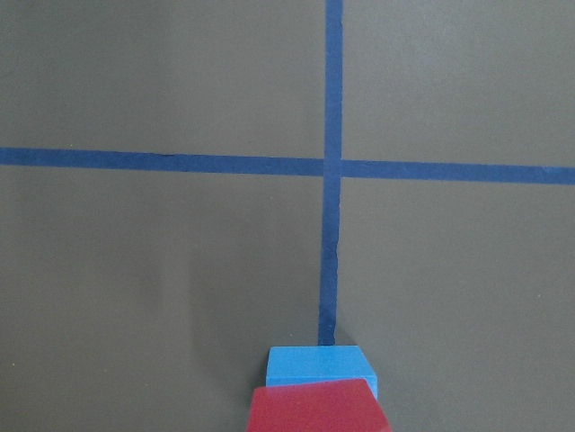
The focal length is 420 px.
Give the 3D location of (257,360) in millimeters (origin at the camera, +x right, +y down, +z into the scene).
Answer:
(-17, 80, 235)

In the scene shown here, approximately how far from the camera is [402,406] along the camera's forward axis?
23.6 cm

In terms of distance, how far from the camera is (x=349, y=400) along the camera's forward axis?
6.39 inches

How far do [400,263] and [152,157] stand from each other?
15.3cm

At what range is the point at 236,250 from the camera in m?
0.236

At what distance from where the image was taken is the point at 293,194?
23.7 cm

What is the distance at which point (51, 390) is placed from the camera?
233 millimetres

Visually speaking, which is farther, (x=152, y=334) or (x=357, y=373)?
(x=152, y=334)

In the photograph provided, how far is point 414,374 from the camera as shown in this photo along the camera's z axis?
236 millimetres

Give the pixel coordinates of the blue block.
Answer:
(321, 364)

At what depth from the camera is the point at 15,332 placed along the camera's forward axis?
0.765ft

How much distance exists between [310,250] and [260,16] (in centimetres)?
13.6

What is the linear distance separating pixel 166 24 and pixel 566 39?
23.1cm

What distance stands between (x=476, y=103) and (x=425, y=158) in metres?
0.044

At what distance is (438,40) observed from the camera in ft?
0.784

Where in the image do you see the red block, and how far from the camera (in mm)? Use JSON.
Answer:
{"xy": [319, 408], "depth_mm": 158}

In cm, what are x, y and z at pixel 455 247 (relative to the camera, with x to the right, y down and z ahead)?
(9.5, 1.7, 23.8)

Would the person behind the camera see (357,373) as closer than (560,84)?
Yes
